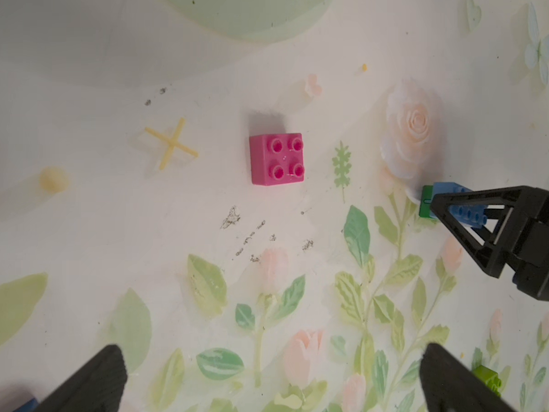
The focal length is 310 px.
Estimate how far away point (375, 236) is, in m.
0.28
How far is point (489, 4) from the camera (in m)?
0.37
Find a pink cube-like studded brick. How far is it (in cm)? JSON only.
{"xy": [277, 150], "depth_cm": 20.1}
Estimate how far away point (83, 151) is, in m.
0.16
